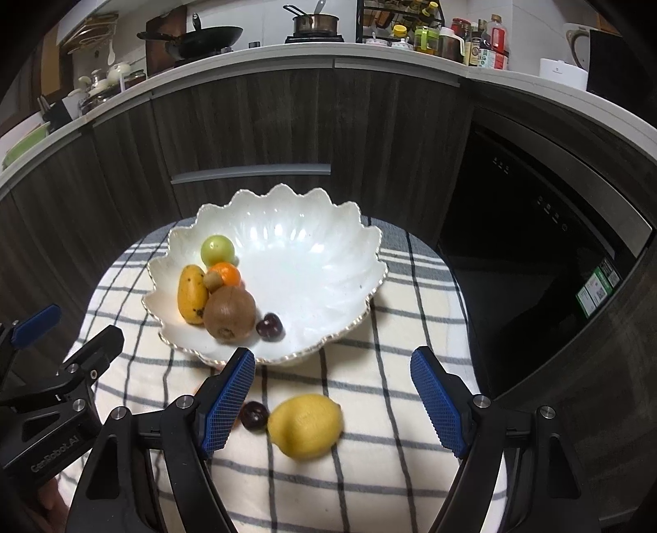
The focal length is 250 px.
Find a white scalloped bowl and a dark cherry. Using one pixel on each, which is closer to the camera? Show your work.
White scalloped bowl: at (328, 262), depth: about 33.8 cm
Dark cherry: at (269, 326), depth: about 25.1 cm
Depths: 25.1 < 33.8
Closer: dark cherry
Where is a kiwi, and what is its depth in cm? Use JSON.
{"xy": [229, 311], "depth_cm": 23.1}
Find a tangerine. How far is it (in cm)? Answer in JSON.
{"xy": [225, 273], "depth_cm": 27.9}
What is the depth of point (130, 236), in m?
0.920
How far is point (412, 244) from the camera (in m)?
0.388
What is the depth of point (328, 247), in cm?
34.6
